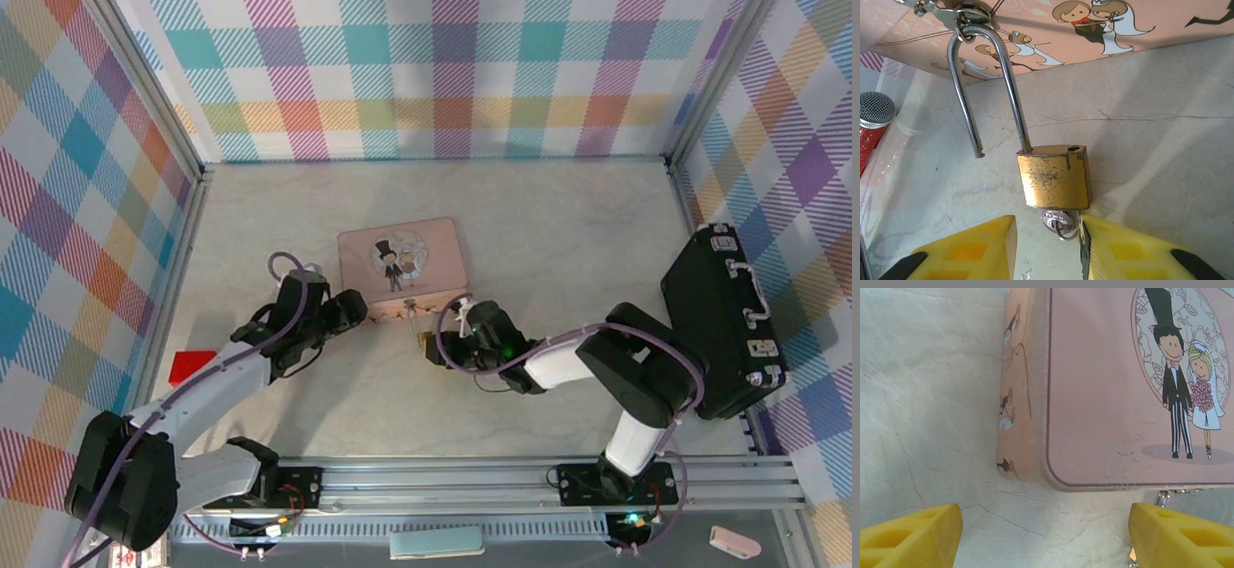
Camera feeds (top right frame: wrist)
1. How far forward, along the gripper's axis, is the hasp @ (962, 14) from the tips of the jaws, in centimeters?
Around 2.5 centimeters
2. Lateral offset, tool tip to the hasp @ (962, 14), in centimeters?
Left by 3.1 centimeters
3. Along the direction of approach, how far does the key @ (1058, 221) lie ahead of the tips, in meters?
Around 0.011 meters
